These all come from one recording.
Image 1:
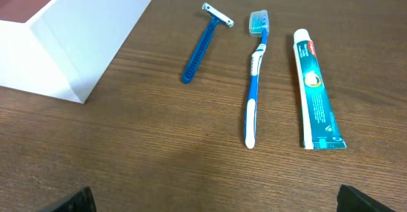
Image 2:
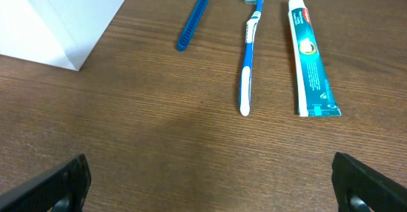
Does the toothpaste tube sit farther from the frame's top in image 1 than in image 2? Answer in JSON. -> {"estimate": "yes"}
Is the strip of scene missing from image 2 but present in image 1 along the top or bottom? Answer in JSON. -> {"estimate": "top"}
